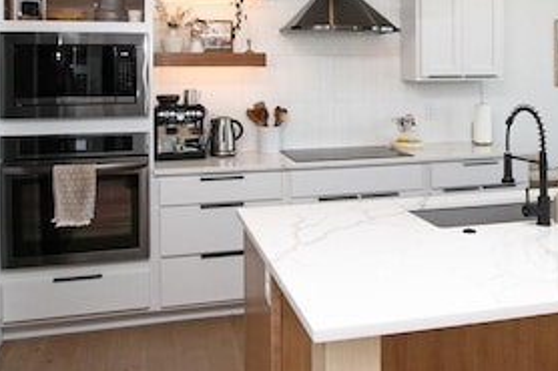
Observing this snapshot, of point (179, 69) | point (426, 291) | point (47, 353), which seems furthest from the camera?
point (179, 69)

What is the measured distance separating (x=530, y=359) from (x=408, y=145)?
2.57 metres

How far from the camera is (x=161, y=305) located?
421cm

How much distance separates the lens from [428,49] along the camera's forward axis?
4.58m

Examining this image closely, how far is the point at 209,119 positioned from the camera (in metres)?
4.67

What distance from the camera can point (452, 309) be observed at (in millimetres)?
1472

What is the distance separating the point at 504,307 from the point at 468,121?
375 centimetres

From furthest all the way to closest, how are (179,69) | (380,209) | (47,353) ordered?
(179,69) → (47,353) → (380,209)

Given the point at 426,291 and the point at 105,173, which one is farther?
the point at 105,173

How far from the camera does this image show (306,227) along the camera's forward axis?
2.33 meters

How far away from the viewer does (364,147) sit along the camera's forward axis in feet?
16.0

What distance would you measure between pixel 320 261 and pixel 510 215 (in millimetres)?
873

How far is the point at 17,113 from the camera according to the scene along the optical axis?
3.91 meters

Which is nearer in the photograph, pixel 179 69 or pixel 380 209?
pixel 380 209

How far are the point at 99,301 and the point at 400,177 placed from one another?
179 cm

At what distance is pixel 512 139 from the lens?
16.6ft

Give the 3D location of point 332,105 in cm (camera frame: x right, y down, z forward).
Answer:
(36, -54, 483)

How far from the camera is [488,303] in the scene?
1.49 meters

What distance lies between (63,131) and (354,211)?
2009 mm

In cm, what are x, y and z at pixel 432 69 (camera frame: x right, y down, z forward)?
(101, -76, 460)

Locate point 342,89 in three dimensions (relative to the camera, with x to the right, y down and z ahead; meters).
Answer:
(0.43, -0.65, 4.83)

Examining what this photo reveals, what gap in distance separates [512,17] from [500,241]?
3.45m

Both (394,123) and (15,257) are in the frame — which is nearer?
(15,257)
